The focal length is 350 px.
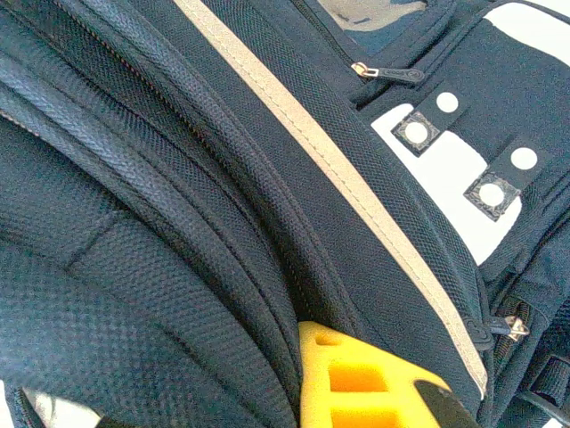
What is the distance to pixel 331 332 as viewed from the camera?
0.084 m

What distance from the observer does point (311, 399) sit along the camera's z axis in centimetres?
5.8

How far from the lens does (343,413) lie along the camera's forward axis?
59mm

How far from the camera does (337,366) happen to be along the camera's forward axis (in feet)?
0.230

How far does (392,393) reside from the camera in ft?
0.193

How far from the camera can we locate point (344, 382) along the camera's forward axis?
7.0cm

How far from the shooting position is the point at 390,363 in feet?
0.225

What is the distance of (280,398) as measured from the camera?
2.31 inches
